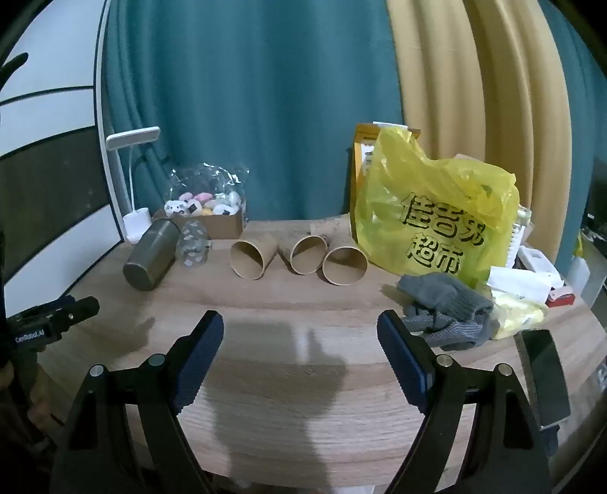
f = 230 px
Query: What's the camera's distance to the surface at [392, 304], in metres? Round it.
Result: 0.33 metres
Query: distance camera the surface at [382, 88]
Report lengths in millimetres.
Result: 453 millimetres
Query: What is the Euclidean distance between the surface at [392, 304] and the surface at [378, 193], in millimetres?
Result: 200 millimetres
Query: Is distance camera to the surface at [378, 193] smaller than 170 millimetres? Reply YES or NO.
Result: NO
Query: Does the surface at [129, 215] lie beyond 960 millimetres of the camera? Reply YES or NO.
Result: NO
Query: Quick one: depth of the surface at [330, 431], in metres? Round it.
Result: 0.18 metres
